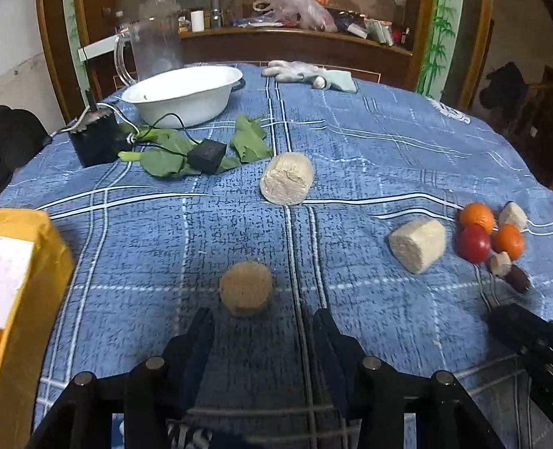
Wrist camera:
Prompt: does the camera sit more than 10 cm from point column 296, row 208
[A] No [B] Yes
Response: B

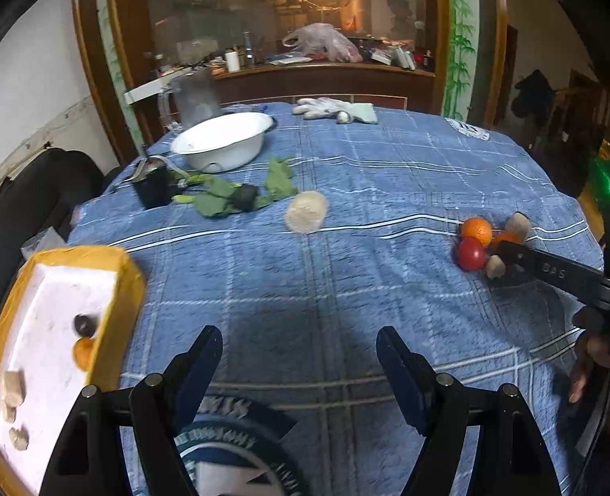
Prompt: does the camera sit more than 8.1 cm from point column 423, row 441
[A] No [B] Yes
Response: B

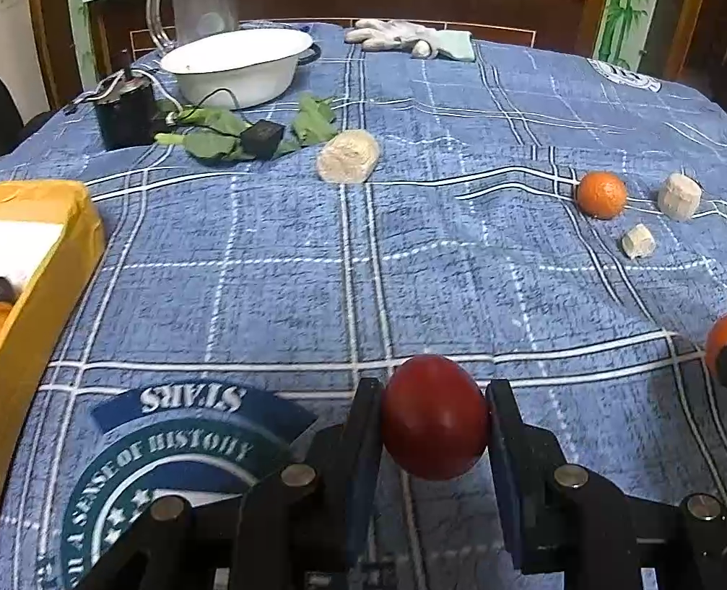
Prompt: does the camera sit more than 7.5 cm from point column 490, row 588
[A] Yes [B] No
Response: A

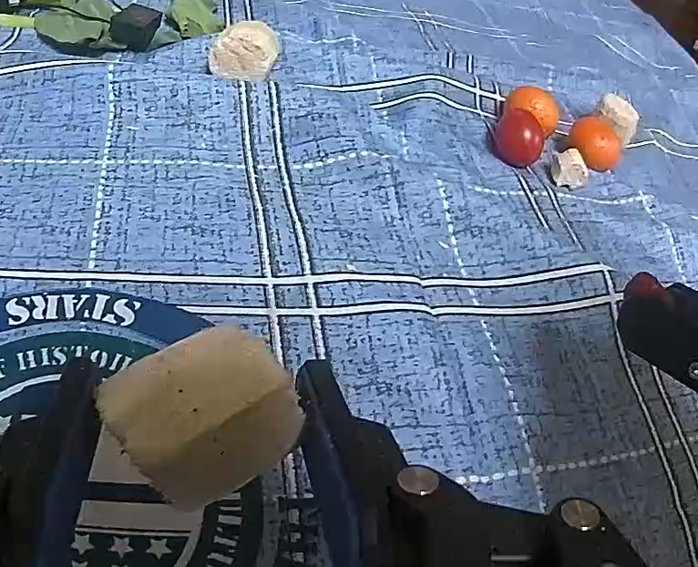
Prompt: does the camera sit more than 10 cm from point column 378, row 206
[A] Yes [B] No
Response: A

